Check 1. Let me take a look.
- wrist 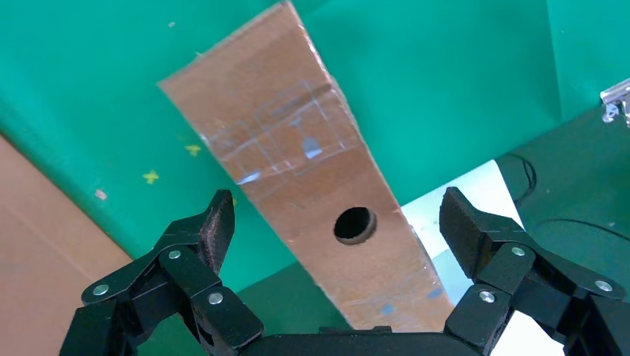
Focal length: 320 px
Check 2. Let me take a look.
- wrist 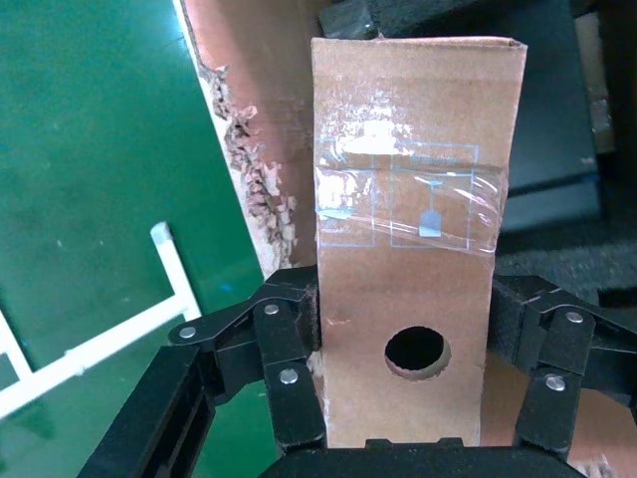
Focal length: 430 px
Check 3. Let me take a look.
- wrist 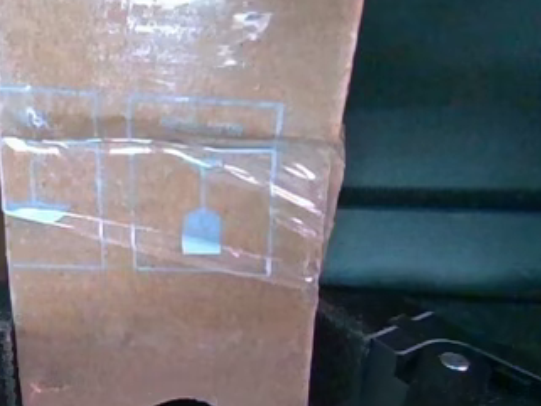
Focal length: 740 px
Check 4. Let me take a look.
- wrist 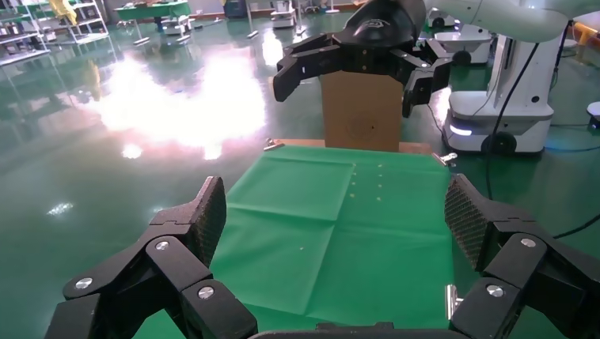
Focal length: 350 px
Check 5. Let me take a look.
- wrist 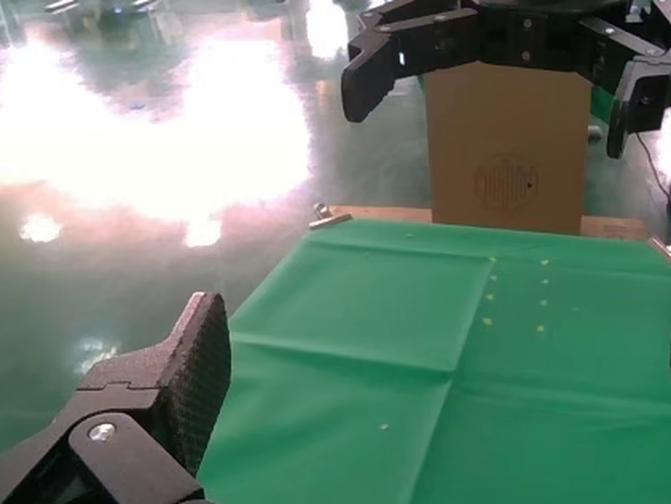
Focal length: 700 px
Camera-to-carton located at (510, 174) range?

179.1 cm

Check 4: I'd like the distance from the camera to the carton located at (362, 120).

181.0 cm

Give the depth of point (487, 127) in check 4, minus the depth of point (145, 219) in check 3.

210.1 cm

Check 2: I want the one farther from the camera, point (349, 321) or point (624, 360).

point (349, 321)

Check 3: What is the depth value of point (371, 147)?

37.8 cm

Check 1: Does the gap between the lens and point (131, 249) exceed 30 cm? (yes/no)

yes

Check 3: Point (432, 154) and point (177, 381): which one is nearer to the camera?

point (177, 381)

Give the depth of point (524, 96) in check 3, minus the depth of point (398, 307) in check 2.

23.1 cm

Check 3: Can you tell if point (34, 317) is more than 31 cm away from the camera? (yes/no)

no

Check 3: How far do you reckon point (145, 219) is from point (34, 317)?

2.8 cm

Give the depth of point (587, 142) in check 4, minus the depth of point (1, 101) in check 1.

196.0 cm

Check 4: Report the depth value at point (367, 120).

180.6 cm

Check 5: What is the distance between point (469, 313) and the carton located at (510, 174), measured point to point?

94.9 cm

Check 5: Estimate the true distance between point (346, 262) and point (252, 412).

31.8 cm

